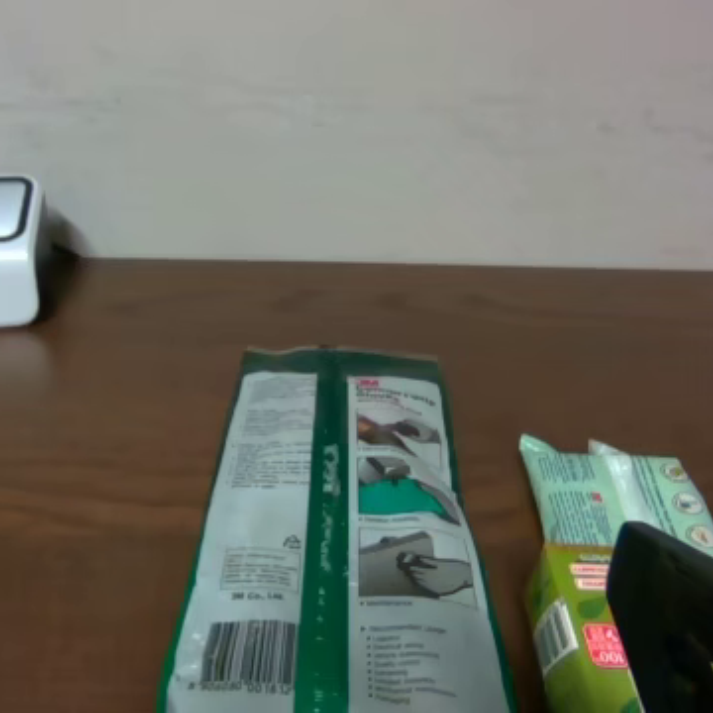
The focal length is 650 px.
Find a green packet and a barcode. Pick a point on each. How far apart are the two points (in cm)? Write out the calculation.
Green packet: pixel (603, 488), depth ≈ 31.9 cm
Barcode: pixel (250, 646), depth ≈ 25.4 cm
Offset in the image plane ≈ 18.0 cm
Depth offset = 31.9 - 25.4 = 6.5 cm
Straight-line distance = √(offset in the image plane² + depth offset²) = √(18.0² + 6.5²) = 19.1 cm
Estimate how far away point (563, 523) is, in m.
0.31
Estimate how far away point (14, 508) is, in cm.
33.7
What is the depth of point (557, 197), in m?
0.59
